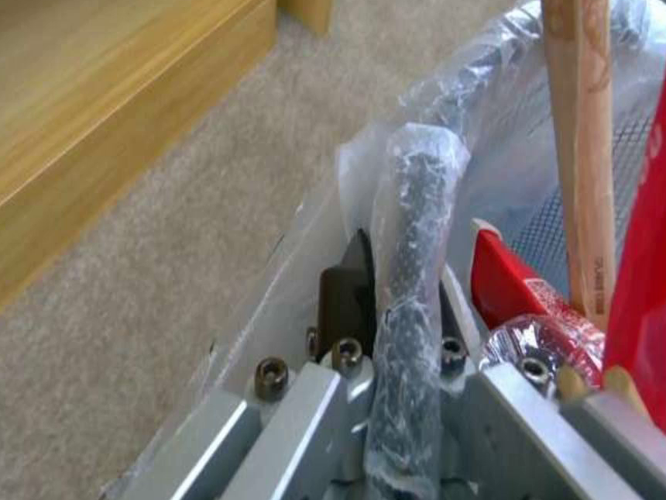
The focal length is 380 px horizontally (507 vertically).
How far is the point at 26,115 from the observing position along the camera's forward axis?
38.8 centimetres

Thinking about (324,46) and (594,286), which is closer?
(594,286)

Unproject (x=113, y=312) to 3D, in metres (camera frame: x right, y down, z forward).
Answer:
(-0.237, 0.051, 0.411)

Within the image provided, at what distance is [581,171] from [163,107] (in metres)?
0.476

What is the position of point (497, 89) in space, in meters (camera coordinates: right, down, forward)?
(0.057, -0.041, 0.130)

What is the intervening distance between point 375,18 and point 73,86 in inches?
20.70

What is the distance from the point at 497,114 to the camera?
0.452 ft

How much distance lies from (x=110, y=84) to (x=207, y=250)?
0.171m

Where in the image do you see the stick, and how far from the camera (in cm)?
[584, 137], 10.4 cm

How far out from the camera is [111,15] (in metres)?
0.473

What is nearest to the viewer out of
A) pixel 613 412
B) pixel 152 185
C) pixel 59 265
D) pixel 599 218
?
pixel 613 412

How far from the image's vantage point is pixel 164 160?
0.505 meters

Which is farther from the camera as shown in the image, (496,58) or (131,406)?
(131,406)

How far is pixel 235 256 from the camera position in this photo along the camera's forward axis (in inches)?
18.37

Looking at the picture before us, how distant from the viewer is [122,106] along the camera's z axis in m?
0.420

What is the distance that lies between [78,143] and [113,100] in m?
0.054

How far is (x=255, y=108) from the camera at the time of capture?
22.74 inches

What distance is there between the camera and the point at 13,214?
358 mm
